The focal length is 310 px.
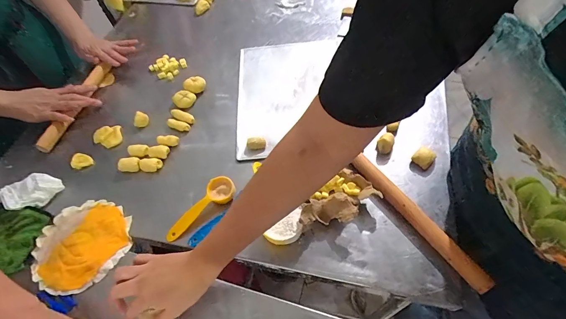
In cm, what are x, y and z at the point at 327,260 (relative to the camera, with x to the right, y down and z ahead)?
(7.0, 16.0, 49.8)

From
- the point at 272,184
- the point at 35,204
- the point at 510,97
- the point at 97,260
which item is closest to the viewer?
the point at 510,97

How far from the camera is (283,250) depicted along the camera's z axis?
0.511 meters

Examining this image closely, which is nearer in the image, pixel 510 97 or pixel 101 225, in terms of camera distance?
pixel 510 97

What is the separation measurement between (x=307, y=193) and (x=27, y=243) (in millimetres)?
507

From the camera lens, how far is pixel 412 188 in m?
0.560

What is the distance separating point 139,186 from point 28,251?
0.668 ft

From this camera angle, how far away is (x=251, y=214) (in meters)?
0.385

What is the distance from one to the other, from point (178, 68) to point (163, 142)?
235 millimetres

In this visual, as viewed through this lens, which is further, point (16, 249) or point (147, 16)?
point (147, 16)

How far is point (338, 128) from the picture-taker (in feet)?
1.149

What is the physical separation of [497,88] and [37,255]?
68.5cm

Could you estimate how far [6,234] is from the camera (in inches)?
21.36

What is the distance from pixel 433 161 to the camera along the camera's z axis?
572 millimetres

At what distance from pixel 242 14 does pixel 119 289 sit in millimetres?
762

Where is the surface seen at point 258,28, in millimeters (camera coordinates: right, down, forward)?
(-67, -363, 869)

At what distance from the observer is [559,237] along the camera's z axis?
23.7 centimetres

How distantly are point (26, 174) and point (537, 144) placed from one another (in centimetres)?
78.6

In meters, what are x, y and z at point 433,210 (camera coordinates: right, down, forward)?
(0.257, 0.087, 0.534)

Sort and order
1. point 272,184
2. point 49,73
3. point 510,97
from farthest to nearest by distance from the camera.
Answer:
point 49,73 > point 272,184 > point 510,97

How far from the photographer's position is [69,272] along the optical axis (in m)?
0.509

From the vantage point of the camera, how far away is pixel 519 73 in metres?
0.199
